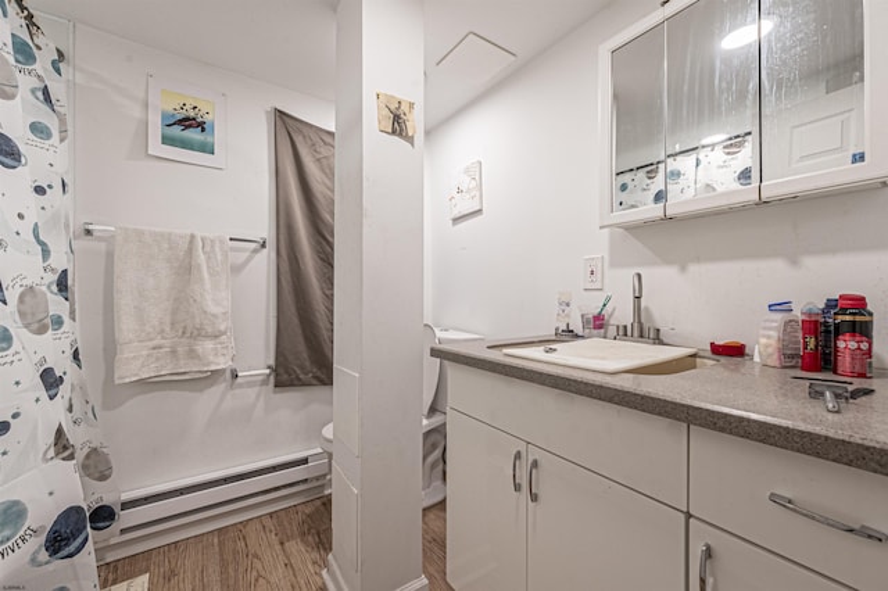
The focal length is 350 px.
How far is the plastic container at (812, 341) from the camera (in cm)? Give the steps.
Edge pixels: (811, 303), (810, 372)
Actual span ≈ 16.1 cm
Span in pixels = sqrt((811 - 810)^2 + (372 - 303)^2) = 69 px
Distance = focal length * actual span / span in pixels = 350 * 16.1 / 69 = 81.7 cm
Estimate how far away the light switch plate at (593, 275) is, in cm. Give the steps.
Edge pixels: (593, 255), (593, 290)
Actual span ≈ 14.5 cm
Span in pixels = 290 - 255 = 35 px
Distance = focal length * actual span / span in pixels = 350 * 14.5 / 35 = 145.0 cm
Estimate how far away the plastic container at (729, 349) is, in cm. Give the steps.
Edge pixels: (709, 349), (746, 349)
Actual span ≈ 10.5 cm
Span in pixels = 746 - 709 = 37 px
Distance = focal length * actual span / span in pixels = 350 * 10.5 / 37 = 99.3 cm
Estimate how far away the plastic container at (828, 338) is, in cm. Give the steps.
Edge pixels: (830, 297), (824, 370)
Actual span ≈ 17.0 cm
Span in pixels = sqrt((830 - 824)^2 + (370 - 297)^2) = 73 px
Distance = focal length * actual span / span in pixels = 350 * 17.0 / 73 = 81.5 cm
